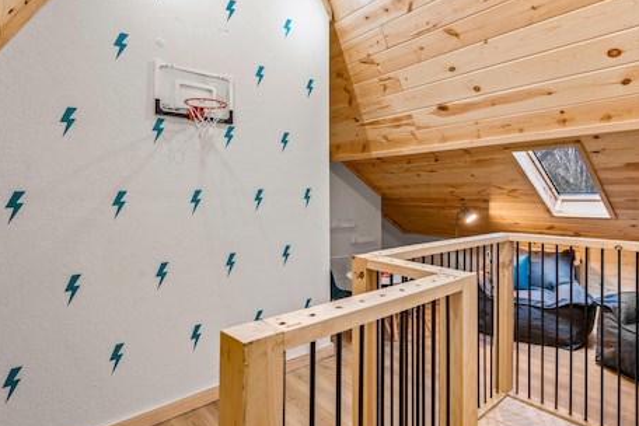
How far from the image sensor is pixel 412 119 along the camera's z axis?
293 cm

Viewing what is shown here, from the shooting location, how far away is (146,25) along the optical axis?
7.22ft

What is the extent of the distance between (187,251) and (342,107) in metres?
1.80

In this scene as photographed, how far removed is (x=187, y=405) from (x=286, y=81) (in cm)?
212

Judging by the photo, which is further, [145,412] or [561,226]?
[561,226]

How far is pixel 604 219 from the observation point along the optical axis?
118 inches

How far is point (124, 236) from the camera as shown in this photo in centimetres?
218

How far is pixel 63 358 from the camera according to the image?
2.03m

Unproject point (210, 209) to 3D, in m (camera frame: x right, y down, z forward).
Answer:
(-0.64, -0.02, 2.46)

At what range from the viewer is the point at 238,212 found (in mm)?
2575

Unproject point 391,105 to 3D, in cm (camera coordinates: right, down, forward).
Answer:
(56, -82, 297)

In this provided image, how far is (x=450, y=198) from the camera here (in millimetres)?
3930

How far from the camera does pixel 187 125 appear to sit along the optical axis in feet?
7.72

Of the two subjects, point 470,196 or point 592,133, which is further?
point 470,196

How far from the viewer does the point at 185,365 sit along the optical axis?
95.2 inches

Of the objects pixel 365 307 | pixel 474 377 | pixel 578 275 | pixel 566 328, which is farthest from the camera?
pixel 578 275

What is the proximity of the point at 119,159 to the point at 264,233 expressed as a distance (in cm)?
95

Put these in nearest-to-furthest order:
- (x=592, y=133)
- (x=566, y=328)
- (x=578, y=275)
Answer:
1. (x=592, y=133)
2. (x=566, y=328)
3. (x=578, y=275)

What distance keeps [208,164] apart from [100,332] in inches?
40.9

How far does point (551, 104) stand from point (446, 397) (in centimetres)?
175

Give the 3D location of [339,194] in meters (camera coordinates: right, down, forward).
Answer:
(0.24, -0.21, 4.33)

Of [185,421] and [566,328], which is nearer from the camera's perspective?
[185,421]

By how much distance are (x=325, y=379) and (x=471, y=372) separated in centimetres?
161
